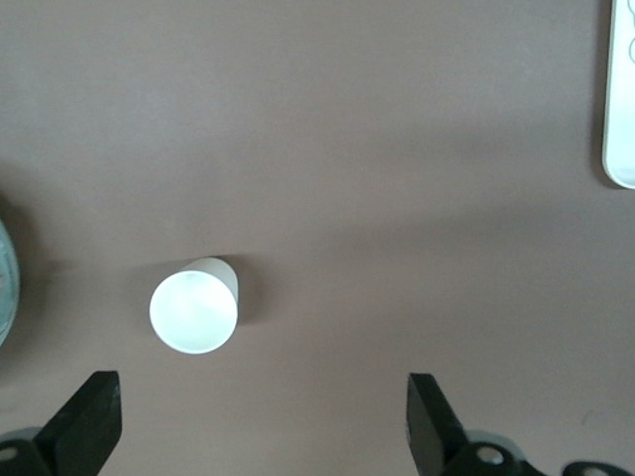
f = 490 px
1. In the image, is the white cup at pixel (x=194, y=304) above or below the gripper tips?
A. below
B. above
B
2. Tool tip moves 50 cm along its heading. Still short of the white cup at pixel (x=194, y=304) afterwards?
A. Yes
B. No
B
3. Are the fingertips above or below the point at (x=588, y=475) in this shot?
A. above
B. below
A
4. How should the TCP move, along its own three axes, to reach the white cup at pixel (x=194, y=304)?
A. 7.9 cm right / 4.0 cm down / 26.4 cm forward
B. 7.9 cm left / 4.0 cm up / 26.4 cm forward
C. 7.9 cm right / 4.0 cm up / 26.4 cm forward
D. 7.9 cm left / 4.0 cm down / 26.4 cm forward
D
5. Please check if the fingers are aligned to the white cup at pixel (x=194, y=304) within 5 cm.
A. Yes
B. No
B
